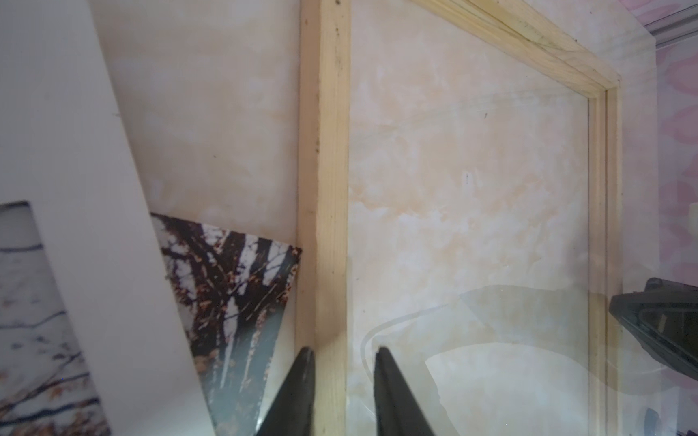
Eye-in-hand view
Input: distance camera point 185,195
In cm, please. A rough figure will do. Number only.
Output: 10
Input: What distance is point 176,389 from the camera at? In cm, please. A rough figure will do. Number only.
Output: 10
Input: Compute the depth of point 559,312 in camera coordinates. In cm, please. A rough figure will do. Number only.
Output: 25
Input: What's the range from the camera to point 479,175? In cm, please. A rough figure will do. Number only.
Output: 19
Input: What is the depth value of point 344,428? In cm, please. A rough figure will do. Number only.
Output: 12
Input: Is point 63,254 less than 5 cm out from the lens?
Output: Nope
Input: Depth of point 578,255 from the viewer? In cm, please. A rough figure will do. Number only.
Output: 27
